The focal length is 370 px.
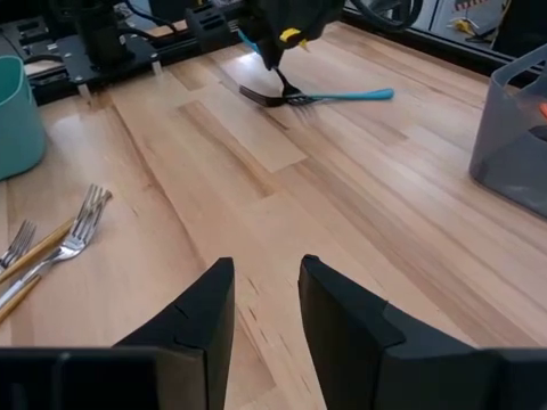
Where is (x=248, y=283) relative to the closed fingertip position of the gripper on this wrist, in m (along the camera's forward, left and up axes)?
(0.146, 0.017, -0.035)

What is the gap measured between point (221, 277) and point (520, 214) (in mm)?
282

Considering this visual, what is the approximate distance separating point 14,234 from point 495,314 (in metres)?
0.367

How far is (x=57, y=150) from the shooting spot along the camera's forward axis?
39.0 centimetres

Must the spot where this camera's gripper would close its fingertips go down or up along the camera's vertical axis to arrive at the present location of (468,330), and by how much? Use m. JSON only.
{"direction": "down", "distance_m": 0.055}

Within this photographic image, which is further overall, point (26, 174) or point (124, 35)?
point (124, 35)

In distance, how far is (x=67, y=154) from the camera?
0.383 metres

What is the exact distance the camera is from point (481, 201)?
0.305 m

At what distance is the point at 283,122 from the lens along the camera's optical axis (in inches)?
15.89

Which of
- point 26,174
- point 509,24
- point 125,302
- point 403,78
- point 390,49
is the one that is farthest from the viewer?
point 509,24

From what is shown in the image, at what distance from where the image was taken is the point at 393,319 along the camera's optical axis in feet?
0.232

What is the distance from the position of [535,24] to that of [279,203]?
7.313 feet

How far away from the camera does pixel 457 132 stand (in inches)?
14.68

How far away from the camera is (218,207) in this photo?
311 mm

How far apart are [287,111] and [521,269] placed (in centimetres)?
26.5

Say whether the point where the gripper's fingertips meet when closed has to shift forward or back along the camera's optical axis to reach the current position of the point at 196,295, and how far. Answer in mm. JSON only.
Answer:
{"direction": "back", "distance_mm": 33}

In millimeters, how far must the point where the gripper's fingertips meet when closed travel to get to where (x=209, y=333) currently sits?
49

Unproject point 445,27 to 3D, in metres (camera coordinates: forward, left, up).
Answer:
(2.325, -1.021, 1.064)

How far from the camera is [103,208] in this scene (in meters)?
0.314

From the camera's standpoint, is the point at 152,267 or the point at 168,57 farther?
the point at 168,57

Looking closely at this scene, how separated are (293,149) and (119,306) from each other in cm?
21.4

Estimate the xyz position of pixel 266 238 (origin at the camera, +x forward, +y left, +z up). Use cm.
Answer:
(28.5, 0.7, -2.6)

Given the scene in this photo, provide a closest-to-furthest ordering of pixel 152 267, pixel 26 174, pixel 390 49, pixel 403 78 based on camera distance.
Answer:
pixel 152 267, pixel 26 174, pixel 403 78, pixel 390 49

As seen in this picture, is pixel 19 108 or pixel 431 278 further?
pixel 19 108

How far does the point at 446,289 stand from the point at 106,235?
0.837 feet

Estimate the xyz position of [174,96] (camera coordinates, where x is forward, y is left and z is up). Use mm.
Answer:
(464, 127, 139)

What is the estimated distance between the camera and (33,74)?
0.501 meters
